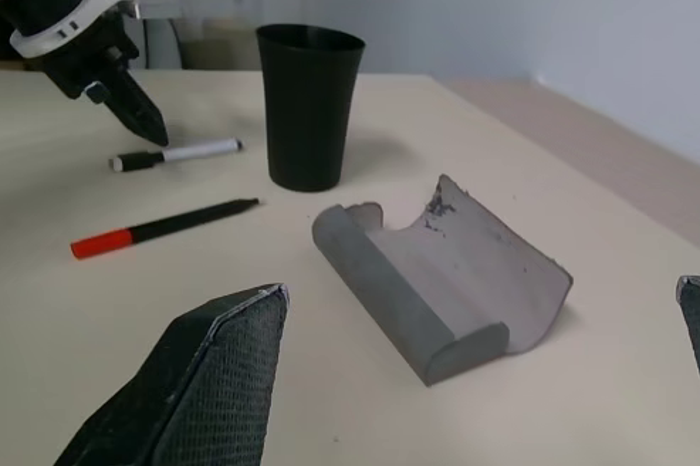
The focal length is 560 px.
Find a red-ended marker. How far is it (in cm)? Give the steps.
Pixel: (121, 237)
Edge pixels: (72, 251), (257, 201)
Apparent size = √((257 - 72)² + (251 - 201)²) = 192 px
True size ≈ 12.9 cm
Distance = focal length × true size / apparent size = 560 × 12.9 / 192 = 37.6 cm
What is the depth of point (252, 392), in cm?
8.2
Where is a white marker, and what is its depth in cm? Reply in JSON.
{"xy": [137, 159], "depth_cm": 44.4}
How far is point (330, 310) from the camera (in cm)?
34.1
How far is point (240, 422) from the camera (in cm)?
7.7
